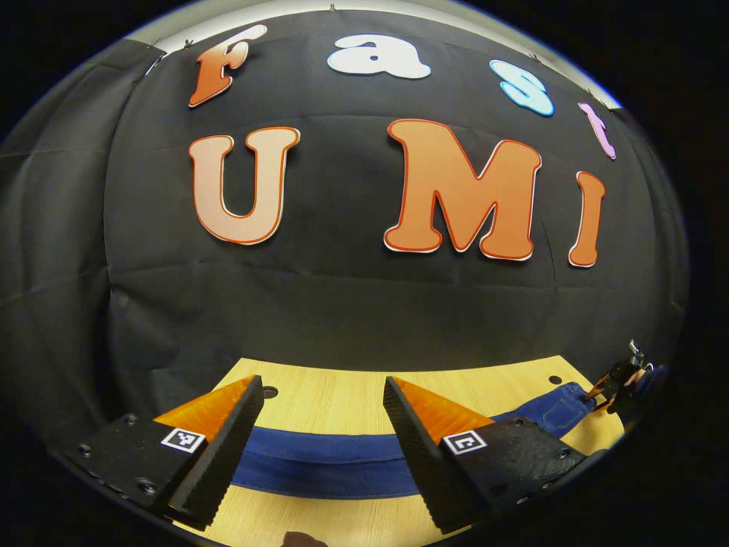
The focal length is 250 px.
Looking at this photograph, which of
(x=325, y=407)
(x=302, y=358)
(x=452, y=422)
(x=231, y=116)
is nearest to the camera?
(x=452, y=422)

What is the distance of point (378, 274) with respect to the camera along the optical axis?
1.621ft

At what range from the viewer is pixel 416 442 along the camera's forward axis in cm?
8.3

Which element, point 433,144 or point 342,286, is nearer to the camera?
point 433,144

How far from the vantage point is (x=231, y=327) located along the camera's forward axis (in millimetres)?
546

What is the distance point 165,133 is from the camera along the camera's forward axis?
0.330 meters

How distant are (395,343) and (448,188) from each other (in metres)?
0.416

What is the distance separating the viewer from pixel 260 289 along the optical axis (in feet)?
1.674

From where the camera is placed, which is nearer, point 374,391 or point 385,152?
point 385,152

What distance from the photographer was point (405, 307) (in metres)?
0.528

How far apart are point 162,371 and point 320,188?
780 millimetres

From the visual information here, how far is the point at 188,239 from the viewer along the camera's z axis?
1.443 feet

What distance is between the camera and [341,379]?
0.616 metres

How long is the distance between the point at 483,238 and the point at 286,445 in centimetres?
61.4

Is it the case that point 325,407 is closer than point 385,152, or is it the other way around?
point 385,152

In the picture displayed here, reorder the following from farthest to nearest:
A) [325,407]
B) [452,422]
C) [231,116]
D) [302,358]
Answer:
1. [302,358]
2. [325,407]
3. [231,116]
4. [452,422]

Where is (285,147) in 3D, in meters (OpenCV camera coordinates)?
(-0.139, -0.275, 0.385)

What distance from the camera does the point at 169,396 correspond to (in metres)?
0.511

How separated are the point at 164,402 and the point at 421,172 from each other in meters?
1.044

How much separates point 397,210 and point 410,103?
0.838 feet

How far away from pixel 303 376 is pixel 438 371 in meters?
0.399

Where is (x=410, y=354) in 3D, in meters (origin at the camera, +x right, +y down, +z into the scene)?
(0.126, 0.236, 0.596)

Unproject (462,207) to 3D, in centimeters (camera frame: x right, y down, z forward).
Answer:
(19.5, -14.4, 43.5)
